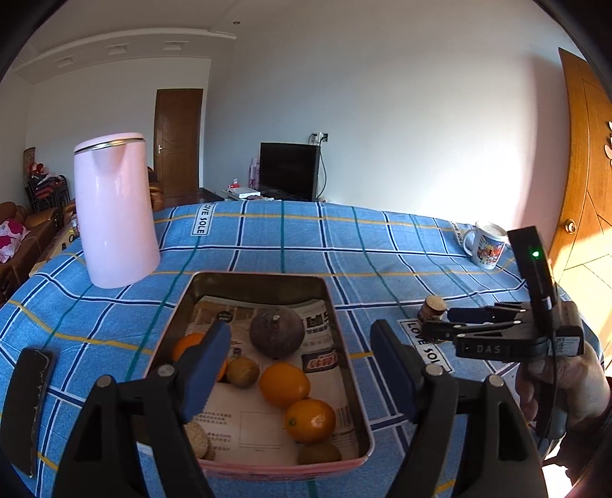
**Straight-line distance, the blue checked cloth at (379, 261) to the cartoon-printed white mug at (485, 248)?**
297 millimetres

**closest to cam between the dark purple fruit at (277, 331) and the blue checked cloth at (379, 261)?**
the dark purple fruit

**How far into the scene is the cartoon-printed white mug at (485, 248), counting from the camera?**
425 millimetres

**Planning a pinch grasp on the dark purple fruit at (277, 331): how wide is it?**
47 millimetres

